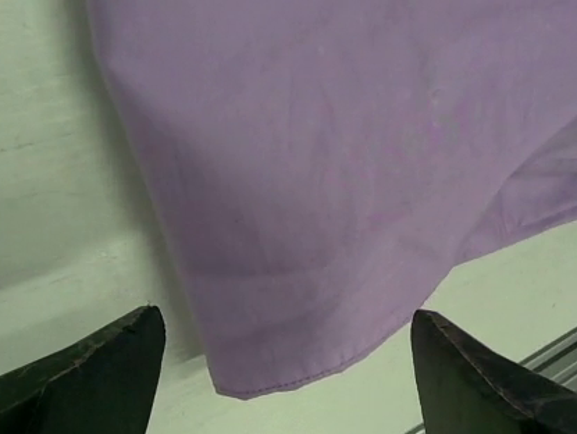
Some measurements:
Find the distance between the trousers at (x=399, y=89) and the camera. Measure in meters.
Looks like 0.204 meters.

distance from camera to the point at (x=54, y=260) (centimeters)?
The point at (x=54, y=260) sits about 16.7 centimeters away.

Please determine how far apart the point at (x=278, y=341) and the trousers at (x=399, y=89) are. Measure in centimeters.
roughly 10.3 centimeters

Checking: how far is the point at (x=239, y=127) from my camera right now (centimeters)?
16.9 centimeters.

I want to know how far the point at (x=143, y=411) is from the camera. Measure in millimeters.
About 132 millimeters from the camera.

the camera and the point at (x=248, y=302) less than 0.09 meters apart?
No.

